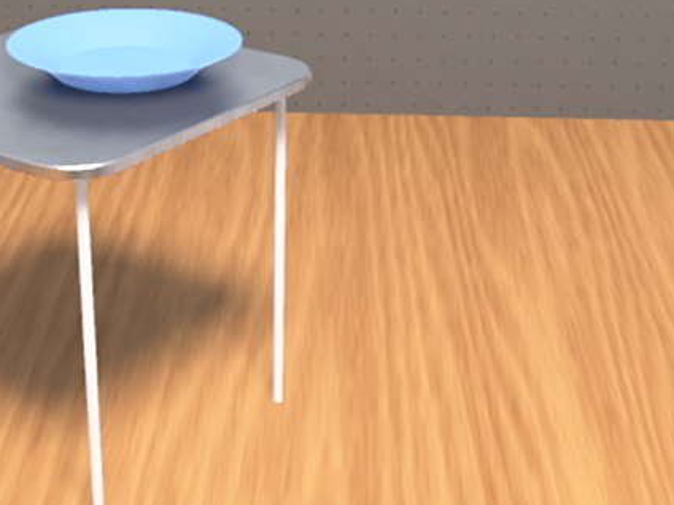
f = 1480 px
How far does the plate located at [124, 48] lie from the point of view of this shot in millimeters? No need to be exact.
Approx. 949 millimetres
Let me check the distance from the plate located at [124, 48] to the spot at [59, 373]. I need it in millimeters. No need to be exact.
Approx. 251 millimetres
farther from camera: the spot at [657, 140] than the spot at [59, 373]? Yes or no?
Yes
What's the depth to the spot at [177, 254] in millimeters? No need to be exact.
Approx. 1244 millimetres
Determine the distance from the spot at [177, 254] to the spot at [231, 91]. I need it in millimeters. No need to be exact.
Approx. 379 millimetres
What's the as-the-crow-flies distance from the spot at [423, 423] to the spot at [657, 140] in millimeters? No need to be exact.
Approx. 627 millimetres
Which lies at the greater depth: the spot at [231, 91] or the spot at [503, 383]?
The spot at [503, 383]
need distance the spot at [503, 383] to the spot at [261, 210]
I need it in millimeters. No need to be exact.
Approx. 359 millimetres
